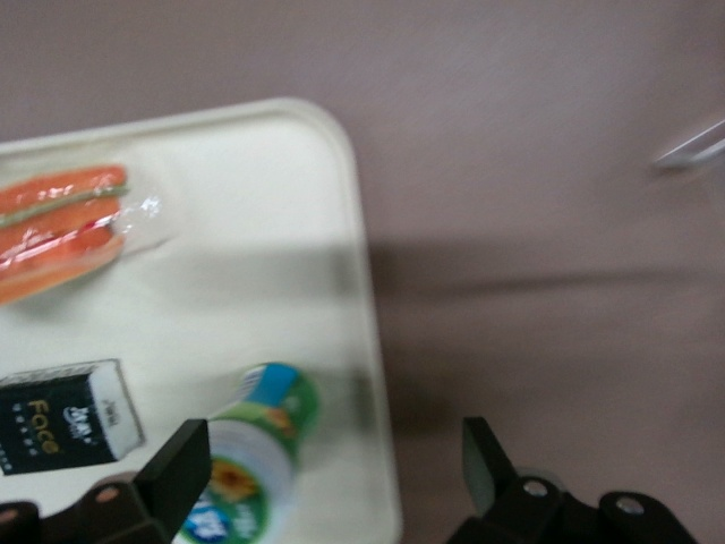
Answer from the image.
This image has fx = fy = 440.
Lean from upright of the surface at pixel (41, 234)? 26 degrees
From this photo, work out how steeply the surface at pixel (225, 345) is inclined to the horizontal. 0 degrees
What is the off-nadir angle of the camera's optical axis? 13 degrees
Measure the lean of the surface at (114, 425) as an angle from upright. 1 degree
